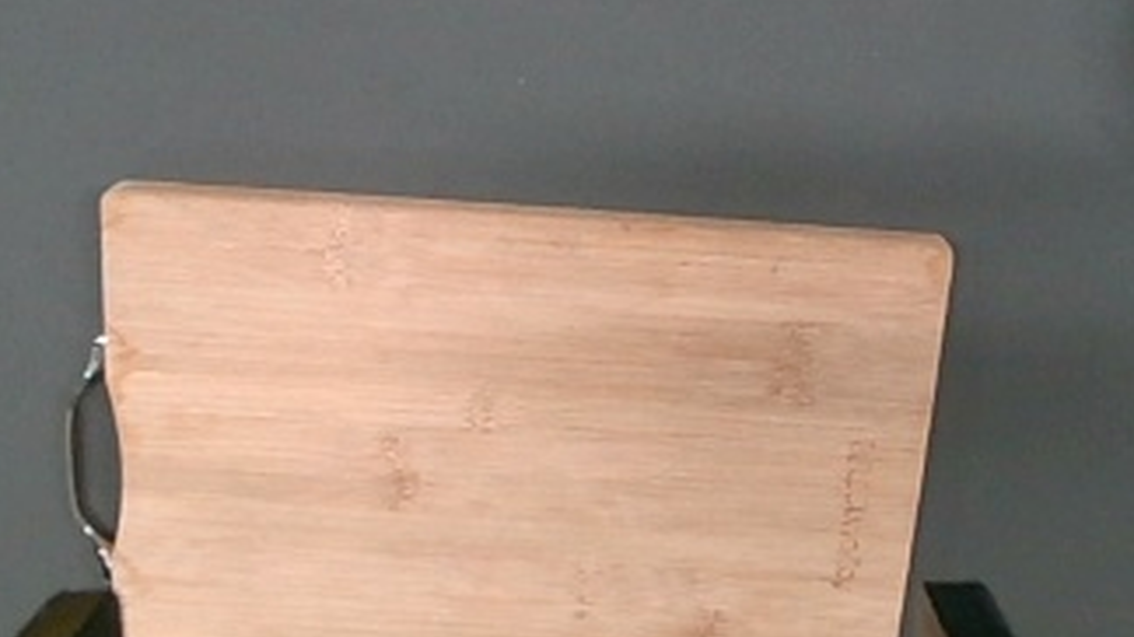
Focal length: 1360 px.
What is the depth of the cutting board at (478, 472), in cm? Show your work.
Physical span ≈ 32.5 cm
Endpoints: (122, 450), (915, 501)
Span in the image = √((915 - 122)² + (501 - 450)²) = 795 px
Depth = focal length · physical span / span in the image = 1360 · 32.5 / 795 = 55.6 cm
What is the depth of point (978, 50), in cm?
52.2
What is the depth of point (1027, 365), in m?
0.554
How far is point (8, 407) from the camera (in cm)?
55.4
